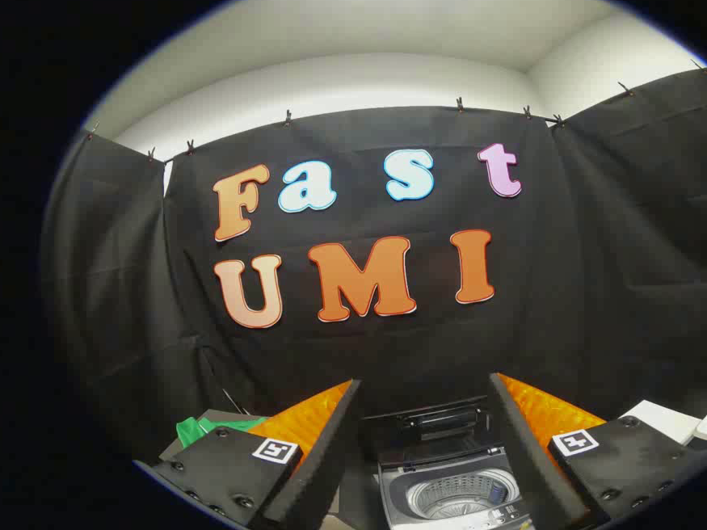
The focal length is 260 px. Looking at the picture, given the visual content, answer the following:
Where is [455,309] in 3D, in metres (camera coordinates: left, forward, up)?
(-0.396, 0.974, -0.204)

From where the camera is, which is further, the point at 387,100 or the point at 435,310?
the point at 387,100

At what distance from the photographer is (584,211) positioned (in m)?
0.872

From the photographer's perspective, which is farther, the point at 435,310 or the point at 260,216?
the point at 260,216

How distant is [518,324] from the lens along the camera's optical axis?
93.2 centimetres

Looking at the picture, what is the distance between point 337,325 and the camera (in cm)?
103.7

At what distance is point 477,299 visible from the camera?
963 mm

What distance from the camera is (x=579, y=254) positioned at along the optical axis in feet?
2.928

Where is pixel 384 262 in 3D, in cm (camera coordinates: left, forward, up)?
(-11.7, 101.5, 1.3)

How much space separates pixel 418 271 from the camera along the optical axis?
3.275 feet

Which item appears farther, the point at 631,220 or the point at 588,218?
the point at 588,218

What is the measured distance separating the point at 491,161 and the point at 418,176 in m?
0.357

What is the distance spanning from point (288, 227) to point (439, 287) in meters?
0.673

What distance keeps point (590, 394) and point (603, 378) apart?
140 millimetres

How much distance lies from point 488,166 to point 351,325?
0.983 meters

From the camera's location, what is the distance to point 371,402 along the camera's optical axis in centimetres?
101.8

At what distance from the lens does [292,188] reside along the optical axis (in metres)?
1.086
